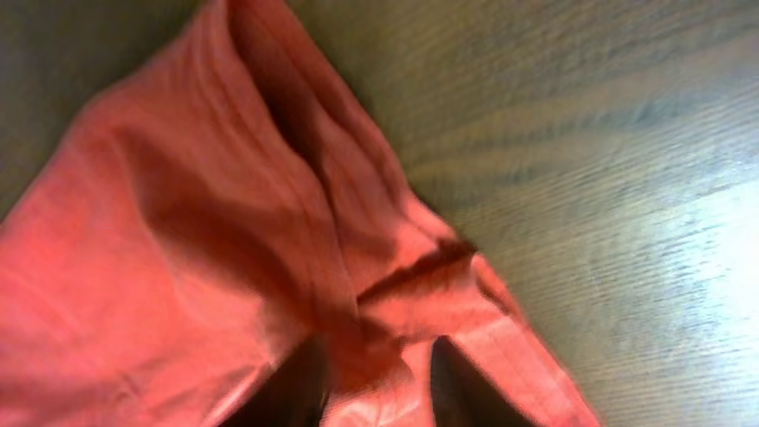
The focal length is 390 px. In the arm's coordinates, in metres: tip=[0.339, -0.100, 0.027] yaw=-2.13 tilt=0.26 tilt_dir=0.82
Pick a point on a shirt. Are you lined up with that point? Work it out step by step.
Shirt: at (178, 237)
Going straight down, the gripper lands at: (399, 290)
Error right in the picture ≈ -0.078 m
Error up in the picture ≈ 0.009 m
Picture right, in the arm's axes = (cos(yaw), sin(yaw)) = (cos(-2.13), sin(-2.13)) = (-0.531, -0.848)
Picture up, in the arm's axes = (-sin(yaw), cos(yaw)) = (0.848, -0.531)
Move = error right × picture right + error up × picture up = -0.078 × (-0.531, -0.848) + 0.009 × (0.848, -0.531) = (0.049, 0.061) m
Target = tip + move = (0.339, -0.100) + (0.049, 0.061) = (0.388, -0.039) m
Length of the move = √(0.049² + 0.061²) = 0.078 m
Lined up (within 0.02 m)? 0.078 ≥ 0.02, so no
